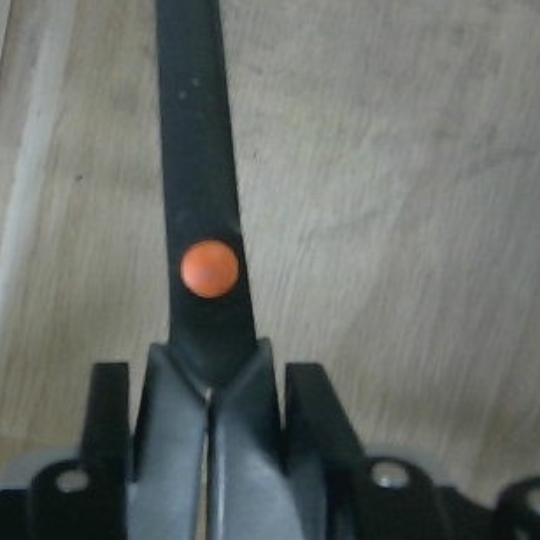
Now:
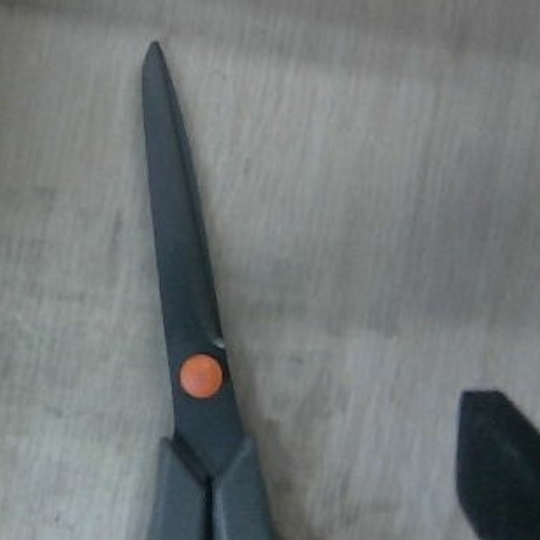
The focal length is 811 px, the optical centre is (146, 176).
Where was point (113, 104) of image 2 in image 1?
out of view
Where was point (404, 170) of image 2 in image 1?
out of view
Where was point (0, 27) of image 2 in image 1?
out of view
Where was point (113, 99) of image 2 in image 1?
out of view
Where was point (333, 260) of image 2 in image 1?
out of view
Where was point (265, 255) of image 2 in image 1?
out of view
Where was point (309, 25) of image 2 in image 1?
out of view
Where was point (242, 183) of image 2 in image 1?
out of view
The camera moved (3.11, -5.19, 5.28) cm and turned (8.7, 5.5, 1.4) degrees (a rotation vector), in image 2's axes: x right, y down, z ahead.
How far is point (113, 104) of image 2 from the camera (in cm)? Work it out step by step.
Match in image 1: out of view, so can't triangulate
Depth by eye ≈ 19.7 cm
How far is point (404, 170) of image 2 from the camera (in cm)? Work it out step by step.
Match in image 1: out of view, so can't triangulate
Depth by eye ≈ 19.7 cm
